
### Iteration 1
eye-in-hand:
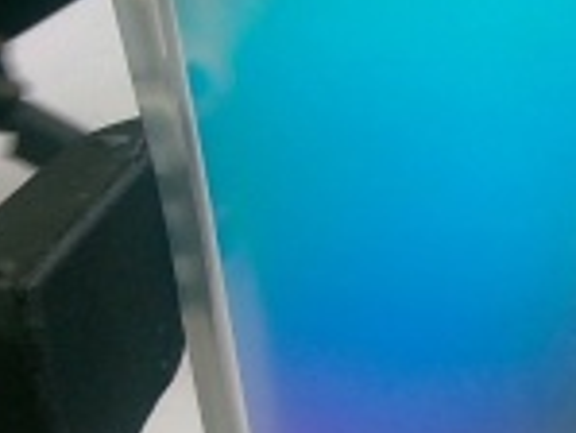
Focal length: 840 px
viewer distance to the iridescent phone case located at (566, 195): 3.1 inches
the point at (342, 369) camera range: 3.7 inches
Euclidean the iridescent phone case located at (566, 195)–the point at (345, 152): 0.9 inches
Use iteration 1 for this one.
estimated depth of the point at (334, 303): 3.6 inches
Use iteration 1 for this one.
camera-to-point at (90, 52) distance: 20.1 inches

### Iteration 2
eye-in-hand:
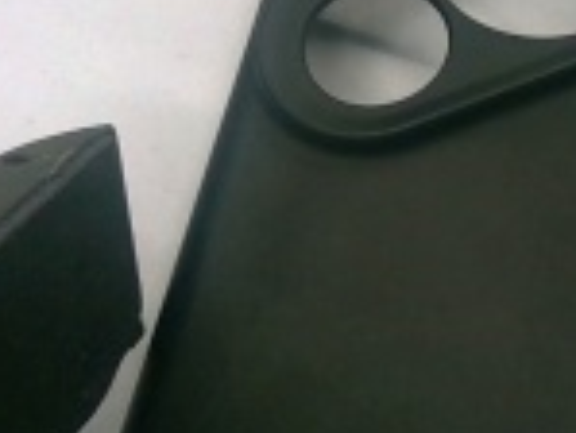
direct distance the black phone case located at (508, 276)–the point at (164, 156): 1.9 inches
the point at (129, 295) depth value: 3.7 inches
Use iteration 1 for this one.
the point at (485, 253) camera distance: 3.3 inches
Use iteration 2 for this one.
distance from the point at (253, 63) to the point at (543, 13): 1.5 inches

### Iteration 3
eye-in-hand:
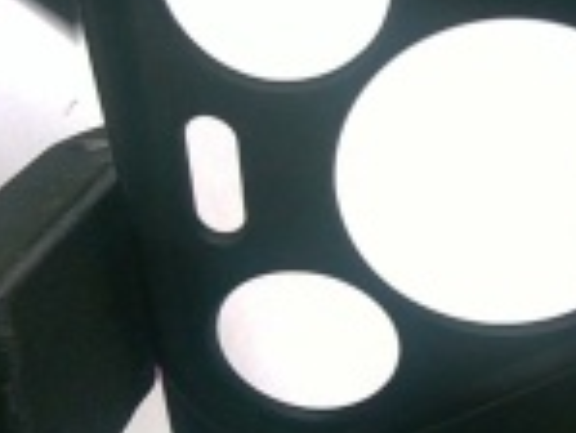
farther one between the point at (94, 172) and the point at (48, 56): the point at (48, 56)
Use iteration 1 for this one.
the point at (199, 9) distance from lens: 3.1 inches
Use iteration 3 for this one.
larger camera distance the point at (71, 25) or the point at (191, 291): the point at (71, 25)
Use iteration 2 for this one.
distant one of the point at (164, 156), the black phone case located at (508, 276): the point at (164, 156)
